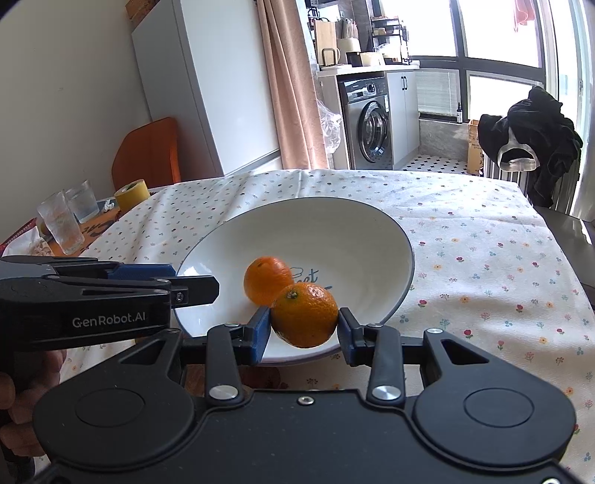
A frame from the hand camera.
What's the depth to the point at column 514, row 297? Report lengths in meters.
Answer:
0.186 m, roughly.
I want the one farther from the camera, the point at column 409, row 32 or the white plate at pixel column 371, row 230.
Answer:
The point at column 409, row 32 is the farther one.
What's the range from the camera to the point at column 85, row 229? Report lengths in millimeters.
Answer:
Looks like 522 mm.
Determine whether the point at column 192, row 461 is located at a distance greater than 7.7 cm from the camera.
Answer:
no
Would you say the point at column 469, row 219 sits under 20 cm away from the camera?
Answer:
no
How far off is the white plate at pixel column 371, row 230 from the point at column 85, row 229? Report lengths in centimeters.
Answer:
It's about 66.0 cm.
